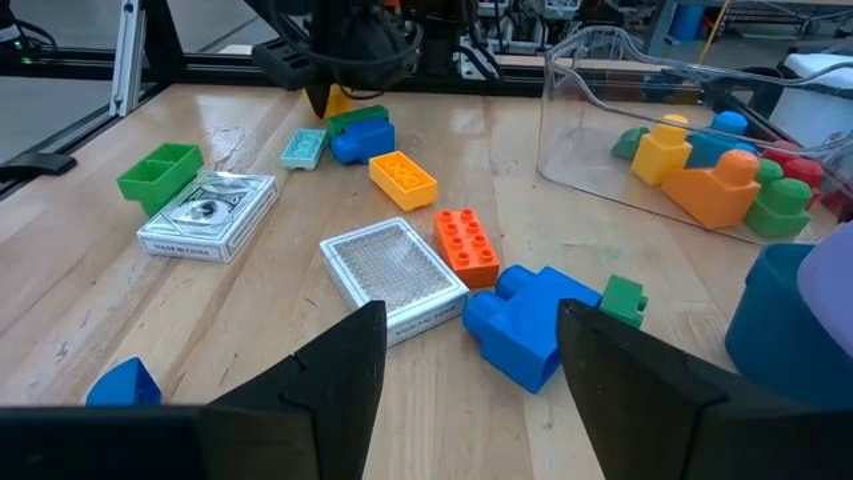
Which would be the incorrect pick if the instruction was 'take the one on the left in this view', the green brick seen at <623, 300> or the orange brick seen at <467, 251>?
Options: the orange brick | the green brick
the green brick
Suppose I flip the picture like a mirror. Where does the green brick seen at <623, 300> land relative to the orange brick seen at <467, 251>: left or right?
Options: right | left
left
